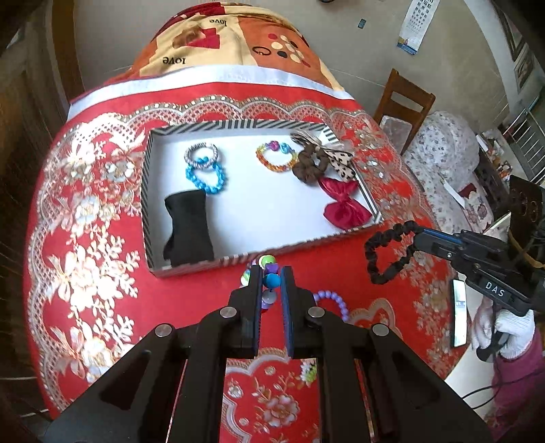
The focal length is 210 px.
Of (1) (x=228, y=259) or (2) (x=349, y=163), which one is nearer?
(1) (x=228, y=259)

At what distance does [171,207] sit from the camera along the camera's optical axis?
230 millimetres

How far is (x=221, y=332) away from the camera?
71 mm

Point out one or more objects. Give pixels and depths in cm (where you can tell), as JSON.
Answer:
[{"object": "black pouch", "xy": [189, 232], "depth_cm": 20.3}, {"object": "purple bead bracelet", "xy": [332, 300]}, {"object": "shallow striped tray", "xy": [147, 191], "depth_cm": 24.0}, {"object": "wooden chair", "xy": [405, 99], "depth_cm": 77.1}, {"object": "rainbow bracelet", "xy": [276, 157]}, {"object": "black scrunchie", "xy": [390, 254], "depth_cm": 31.6}]

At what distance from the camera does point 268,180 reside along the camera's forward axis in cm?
31.8

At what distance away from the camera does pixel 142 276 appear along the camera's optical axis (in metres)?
0.21

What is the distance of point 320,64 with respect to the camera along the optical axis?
0.50 m

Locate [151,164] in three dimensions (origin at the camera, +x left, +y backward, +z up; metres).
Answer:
(0.174, -0.266, 0.088)

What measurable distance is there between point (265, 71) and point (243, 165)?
24.7cm

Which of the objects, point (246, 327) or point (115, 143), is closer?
point (246, 327)

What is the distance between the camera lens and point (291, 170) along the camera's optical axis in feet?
1.12

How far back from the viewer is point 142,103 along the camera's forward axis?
0.959ft

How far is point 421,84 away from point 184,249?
1.44 meters

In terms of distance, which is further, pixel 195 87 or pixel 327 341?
pixel 195 87

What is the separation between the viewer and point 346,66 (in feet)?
2.24

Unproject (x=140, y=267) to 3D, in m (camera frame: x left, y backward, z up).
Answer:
(0.157, -0.216, -0.053)

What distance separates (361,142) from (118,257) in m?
0.53

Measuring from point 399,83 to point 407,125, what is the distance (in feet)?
0.86
